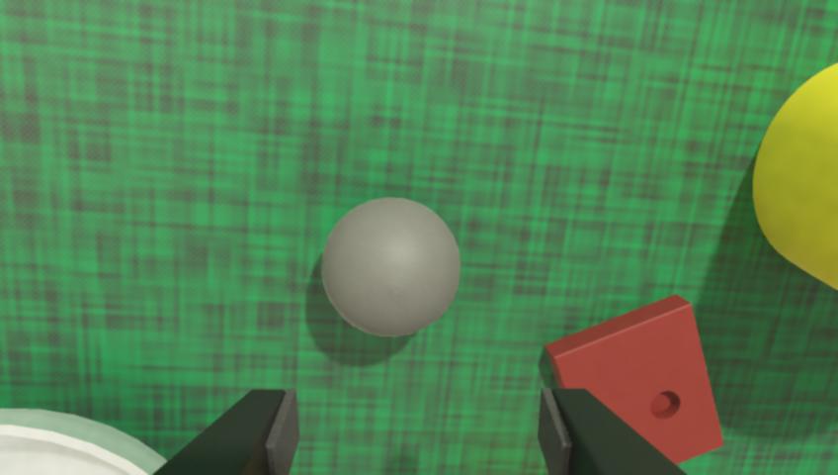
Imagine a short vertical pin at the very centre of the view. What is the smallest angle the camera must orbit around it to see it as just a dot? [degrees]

Roughly 16°

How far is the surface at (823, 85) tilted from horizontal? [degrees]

Roughly 82°

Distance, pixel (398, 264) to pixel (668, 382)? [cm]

Roughly 11 cm

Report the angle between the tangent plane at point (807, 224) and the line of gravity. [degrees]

Roughly 5°

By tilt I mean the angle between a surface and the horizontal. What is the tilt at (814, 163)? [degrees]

Roughly 85°

